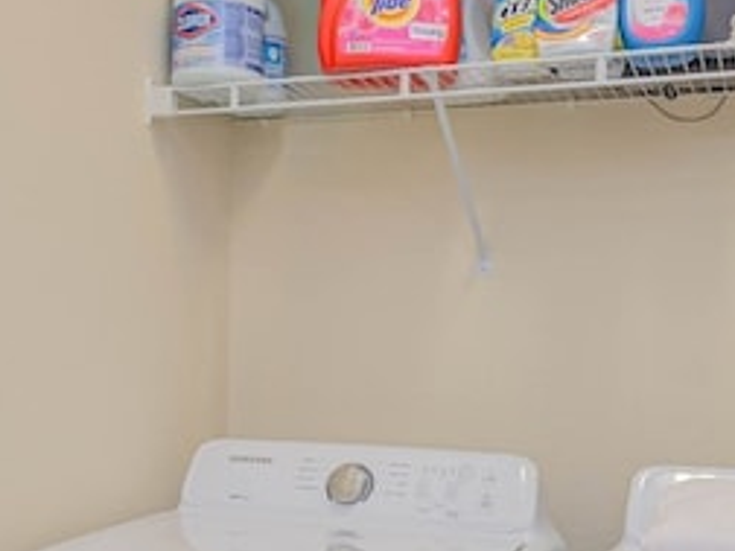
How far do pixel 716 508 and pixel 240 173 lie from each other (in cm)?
127

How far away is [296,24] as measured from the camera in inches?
83.3

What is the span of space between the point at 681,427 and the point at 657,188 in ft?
1.45

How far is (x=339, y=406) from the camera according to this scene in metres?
2.03

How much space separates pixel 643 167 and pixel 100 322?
3.34 feet

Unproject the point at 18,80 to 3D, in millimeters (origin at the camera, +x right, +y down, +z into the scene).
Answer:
(-524, -294, 1517)

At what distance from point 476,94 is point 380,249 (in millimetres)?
424

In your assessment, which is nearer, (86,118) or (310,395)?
(86,118)

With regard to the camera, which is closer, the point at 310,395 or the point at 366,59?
the point at 366,59

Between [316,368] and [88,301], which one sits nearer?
[88,301]

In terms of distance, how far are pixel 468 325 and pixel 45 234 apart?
2.66 feet

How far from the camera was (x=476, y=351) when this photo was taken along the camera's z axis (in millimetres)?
1930

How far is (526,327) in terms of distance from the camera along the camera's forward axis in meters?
1.90

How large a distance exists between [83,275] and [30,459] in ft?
1.03

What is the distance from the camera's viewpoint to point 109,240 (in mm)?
1735

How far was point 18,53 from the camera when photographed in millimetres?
1517

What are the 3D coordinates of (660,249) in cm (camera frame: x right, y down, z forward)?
(54, -5, 180)

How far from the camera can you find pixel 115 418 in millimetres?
1750

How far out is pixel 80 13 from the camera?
1.66 metres

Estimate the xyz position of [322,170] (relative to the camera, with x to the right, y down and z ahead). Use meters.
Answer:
(-0.09, -0.22, 2.08)

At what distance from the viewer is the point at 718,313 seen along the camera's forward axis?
5.77 ft
